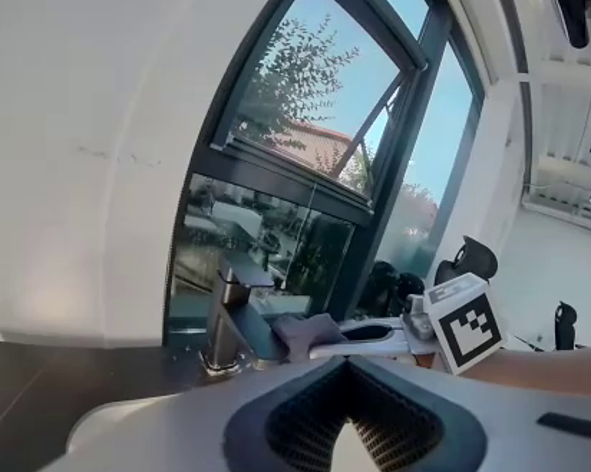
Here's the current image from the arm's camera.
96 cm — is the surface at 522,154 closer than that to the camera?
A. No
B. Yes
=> A.
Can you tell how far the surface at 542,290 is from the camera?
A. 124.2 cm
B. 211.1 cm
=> B.
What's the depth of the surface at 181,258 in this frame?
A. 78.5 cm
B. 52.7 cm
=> A.
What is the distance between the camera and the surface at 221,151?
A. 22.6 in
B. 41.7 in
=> A.
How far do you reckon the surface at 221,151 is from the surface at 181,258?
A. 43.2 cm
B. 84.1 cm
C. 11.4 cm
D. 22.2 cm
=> A.
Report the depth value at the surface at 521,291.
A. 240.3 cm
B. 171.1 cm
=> A.
